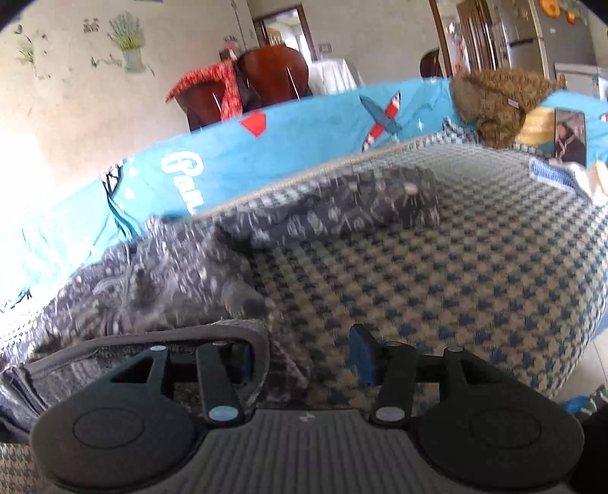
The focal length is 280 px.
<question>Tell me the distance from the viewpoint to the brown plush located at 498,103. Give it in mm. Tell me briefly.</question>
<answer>Roughly 434mm from the viewpoint.</answer>
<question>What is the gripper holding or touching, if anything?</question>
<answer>Dark grey patterned fabric</answer>
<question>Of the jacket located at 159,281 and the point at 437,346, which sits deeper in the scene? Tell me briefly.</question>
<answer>Farther: the jacket located at 159,281</answer>
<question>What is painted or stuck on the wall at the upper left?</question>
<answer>The pale wall has green plants on it, one of them in a pot.</answer>
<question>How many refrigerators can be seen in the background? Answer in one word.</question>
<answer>One</answer>
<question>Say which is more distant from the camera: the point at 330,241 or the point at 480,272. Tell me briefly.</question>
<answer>The more distant is the point at 330,241.</answer>
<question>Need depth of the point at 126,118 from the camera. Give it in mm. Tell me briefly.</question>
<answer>1106mm, roughly.</answer>
